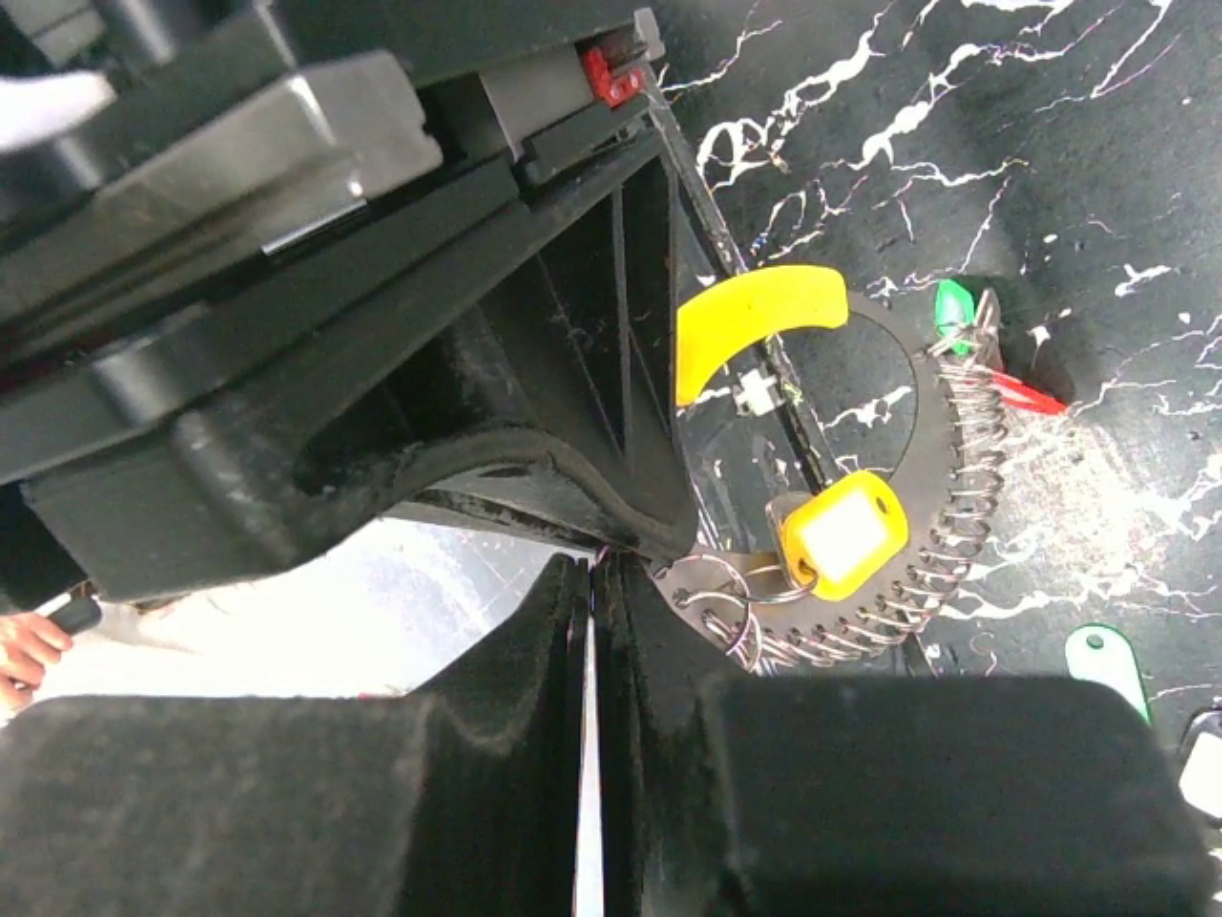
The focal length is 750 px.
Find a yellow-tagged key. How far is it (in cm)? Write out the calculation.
Location: (850, 526)
Endpoints: (815, 497), (872, 574)
Size in the image = √((872 − 815)² + (574 − 497)²) = 96 px
Real size ≈ 2.5 cm
Depth = focal length × real size / size in the image = 750 × 2.5 / 96 = 19.5 cm
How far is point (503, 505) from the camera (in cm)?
11.8
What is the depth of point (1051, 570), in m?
0.292
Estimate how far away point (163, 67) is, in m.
0.041
